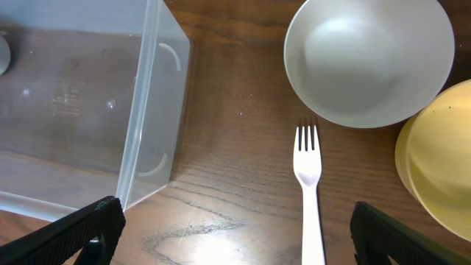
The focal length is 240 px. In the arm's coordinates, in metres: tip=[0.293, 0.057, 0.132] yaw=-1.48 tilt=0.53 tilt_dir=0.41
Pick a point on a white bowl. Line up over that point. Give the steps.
White bowl: pixel (370, 47)
Where the gripper would land: (260, 177)
Error right in the image ≈ 0.103 m
Error up in the image ≈ 0.123 m
Image right, in the arm's axes = (cos(yaw), sin(yaw)) = (cos(-1.48), sin(-1.48)) = (0.091, -0.996)
Image up, in the arm's axes = (-sin(yaw), cos(yaw)) = (0.996, 0.091)
Move = error right × image right + error up × image up = 0.103 × (0.091, -0.996) + 0.123 × (0.996, 0.091) = (0.132, -0.091) m
Target = tip + move = (0.293, 0.057) + (0.132, -0.091) = (0.425, -0.034) m
Length of the move = √(0.132² + (-0.091)²) = 0.160 m
Lined up already (within 0.02 m)? 0.160 ≥ 0.02, so no
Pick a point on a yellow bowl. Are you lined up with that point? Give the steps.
Yellow bowl: pixel (436, 166)
Where the gripper would land: (260, 177)
Error right in the image ≈ 0.154 m
Error up in the image ≈ 0.014 m
Image right, in the arm's axes = (cos(yaw), sin(yaw)) = (cos(-1.48), sin(-1.48)) = (0.091, -0.996)
Image up, in the arm's axes = (-sin(yaw), cos(yaw)) = (0.996, 0.091)
Move = error right × image right + error up × image up = 0.154 × (0.091, -0.996) + 0.014 × (0.996, 0.091) = (0.028, -0.152) m
Target = tip + move = (0.293, 0.057) + (0.028, -0.152) = (0.321, -0.095) m
Length of the move = √(0.028² + (-0.152)²) = 0.155 m
Lined up (within 0.02 m)? 0.155 ≥ 0.02, so no
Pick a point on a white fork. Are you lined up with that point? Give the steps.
White fork: pixel (306, 157)
Where the gripper would land: (260, 177)
Error right in the image ≈ 0.044 m
Error up in the image ≈ 0.021 m
Image right, in the arm's axes = (cos(yaw), sin(yaw)) = (cos(-1.48), sin(-1.48)) = (0.091, -0.996)
Image up, in the arm's axes = (-sin(yaw), cos(yaw)) = (0.996, 0.091)
Move = error right × image right + error up × image up = 0.044 × (0.091, -0.996) + 0.021 × (0.996, 0.091) = (0.025, -0.042) m
Target = tip + move = (0.293, 0.057) + (0.025, -0.042) = (0.318, 0.015) m
Length of the move = √(0.025² + (-0.042)²) = 0.049 m
Lined up (within 0.02 m)? 0.049 ≥ 0.02, so no
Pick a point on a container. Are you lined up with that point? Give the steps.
Container: pixel (93, 77)
Where the gripper would land: (260, 177)
Error right in the image ≈ -0.190 m
Error up in the image ≈ 0.108 m
Image right, in the arm's axes = (cos(yaw), sin(yaw)) = (cos(-1.48), sin(-1.48)) = (0.091, -0.996)
Image up, in the arm's axes = (-sin(yaw), cos(yaw)) = (0.996, 0.091)
Move = error right × image right + error up × image up = -0.190 × (0.091, -0.996) + 0.108 × (0.996, 0.091) = (0.090, 0.199) m
Target = tip + move = (0.293, 0.057) + (0.090, 0.199) = (0.383, 0.256) m
Length of the move = √(0.090² + 0.199²) = 0.218 m
Lined up (within 0.02 m)? 0.218 ≥ 0.02, so no
